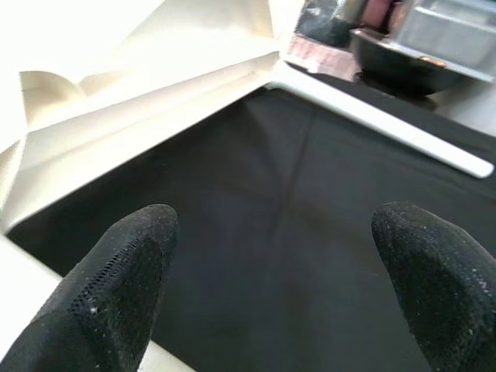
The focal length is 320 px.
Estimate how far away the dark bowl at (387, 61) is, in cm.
89.5
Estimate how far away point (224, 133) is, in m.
0.350
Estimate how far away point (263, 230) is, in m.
0.246
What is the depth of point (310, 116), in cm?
45.1
